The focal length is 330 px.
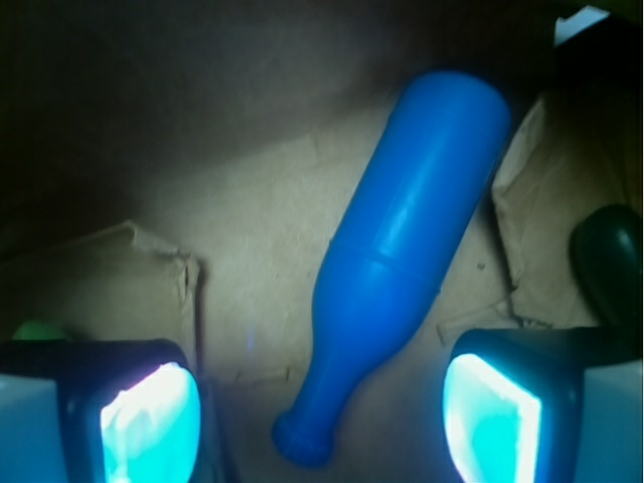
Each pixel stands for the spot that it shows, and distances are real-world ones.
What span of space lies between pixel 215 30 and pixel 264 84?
21mm

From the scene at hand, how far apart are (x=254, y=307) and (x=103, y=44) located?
0.085 m

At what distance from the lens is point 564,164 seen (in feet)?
0.338

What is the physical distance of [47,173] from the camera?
0.103m

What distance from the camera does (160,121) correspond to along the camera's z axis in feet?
0.341

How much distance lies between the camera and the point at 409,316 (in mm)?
83

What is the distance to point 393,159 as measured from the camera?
0.088 meters

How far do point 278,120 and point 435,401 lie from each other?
10.3 centimetres

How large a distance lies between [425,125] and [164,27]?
73 mm

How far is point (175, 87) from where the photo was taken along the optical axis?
0.098 m

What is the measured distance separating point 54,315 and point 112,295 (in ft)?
0.071

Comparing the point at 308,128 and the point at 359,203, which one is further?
the point at 308,128

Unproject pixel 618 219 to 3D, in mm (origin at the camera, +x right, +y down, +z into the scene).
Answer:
(88, -7, 86)

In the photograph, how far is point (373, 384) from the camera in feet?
0.330

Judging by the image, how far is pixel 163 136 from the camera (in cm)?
10.7

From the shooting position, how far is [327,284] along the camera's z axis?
88mm

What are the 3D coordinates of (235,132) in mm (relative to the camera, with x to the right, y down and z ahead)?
(-24, -38, 111)

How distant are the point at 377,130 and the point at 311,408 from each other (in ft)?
0.292

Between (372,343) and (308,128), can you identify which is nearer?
(372,343)

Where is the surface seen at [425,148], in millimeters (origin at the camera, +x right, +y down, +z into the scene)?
(31, -25, 85)

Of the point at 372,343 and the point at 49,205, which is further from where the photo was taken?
the point at 49,205
